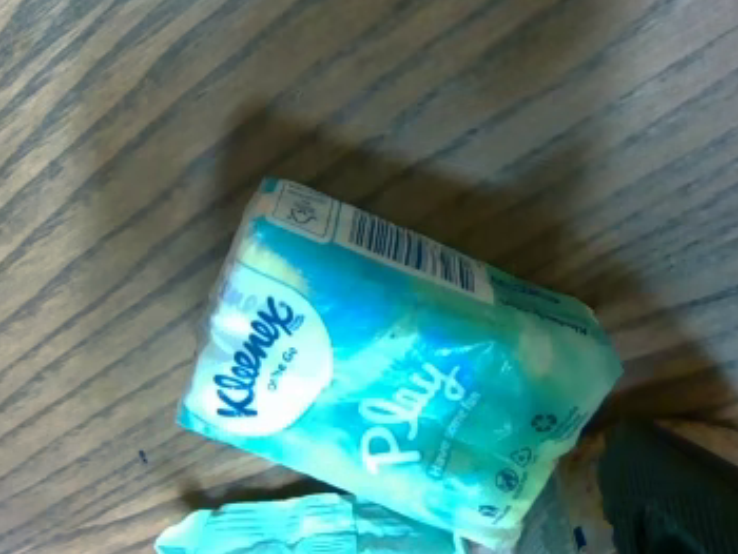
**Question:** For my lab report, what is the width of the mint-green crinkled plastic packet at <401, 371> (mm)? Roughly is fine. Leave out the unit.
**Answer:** 74

